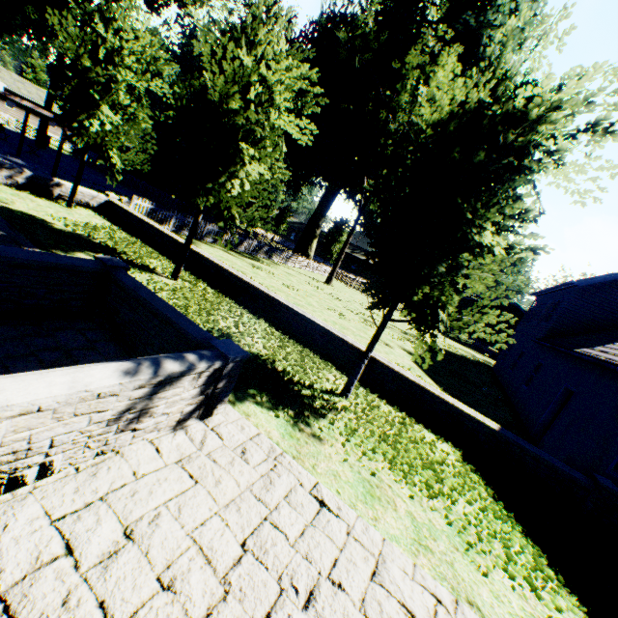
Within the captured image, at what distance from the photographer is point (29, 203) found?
10812 mm

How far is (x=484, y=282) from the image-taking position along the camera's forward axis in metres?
6.38

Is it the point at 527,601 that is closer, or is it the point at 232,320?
the point at 527,601

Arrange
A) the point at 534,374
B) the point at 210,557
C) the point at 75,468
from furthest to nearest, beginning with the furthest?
the point at 534,374 → the point at 75,468 → the point at 210,557

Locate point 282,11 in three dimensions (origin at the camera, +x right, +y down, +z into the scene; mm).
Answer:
(-666, -7471, 7750)

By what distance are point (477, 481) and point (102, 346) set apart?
24.5 ft

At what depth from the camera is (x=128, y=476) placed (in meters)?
3.14

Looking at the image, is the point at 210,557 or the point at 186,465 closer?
the point at 210,557

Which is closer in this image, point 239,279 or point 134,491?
point 134,491

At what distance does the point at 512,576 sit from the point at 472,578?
2.49 feet

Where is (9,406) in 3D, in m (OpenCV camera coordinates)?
(-2.15, 0.69, 2.21)

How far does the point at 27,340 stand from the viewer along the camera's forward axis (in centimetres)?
434

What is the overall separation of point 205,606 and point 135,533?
2.74 feet

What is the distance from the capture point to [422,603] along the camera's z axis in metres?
3.26

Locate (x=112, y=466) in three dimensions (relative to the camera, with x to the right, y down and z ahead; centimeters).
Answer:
(-201, 162, 316)

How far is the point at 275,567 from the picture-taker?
295 centimetres

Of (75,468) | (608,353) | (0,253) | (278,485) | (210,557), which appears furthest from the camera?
(608,353)

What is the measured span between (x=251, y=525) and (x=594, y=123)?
24.4ft

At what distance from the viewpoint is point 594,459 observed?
8258 mm

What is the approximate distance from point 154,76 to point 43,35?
42091mm

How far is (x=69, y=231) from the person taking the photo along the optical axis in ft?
32.2

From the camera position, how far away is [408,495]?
4836 millimetres

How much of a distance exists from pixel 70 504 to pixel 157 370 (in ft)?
4.25
